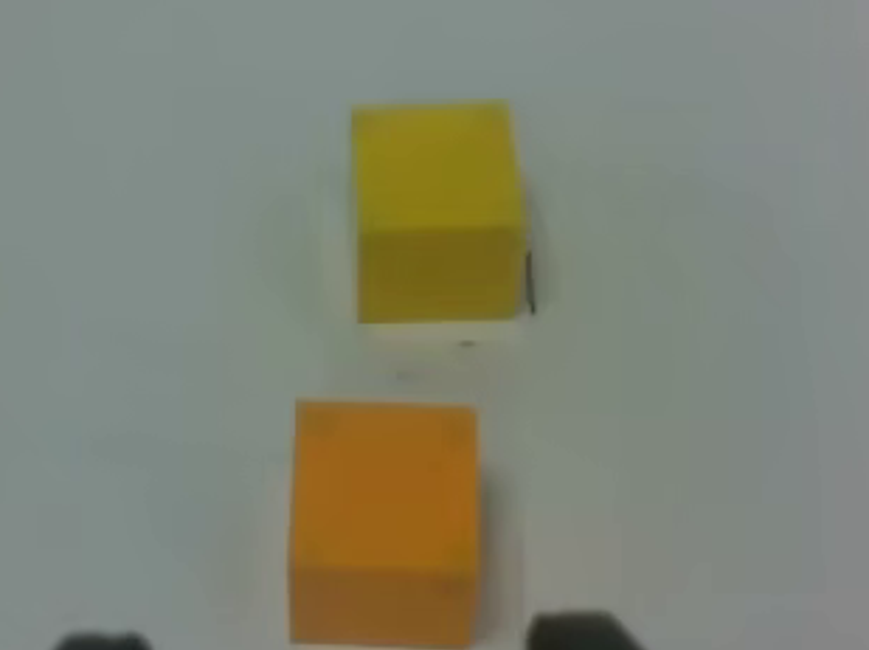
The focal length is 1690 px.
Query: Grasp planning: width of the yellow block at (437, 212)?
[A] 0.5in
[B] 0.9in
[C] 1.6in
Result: C
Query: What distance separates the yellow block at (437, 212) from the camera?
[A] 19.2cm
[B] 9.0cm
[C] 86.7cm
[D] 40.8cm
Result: D
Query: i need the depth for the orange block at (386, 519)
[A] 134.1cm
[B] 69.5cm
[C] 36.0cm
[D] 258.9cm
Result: C
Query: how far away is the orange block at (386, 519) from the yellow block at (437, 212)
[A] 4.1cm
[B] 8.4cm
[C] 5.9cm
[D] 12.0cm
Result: B
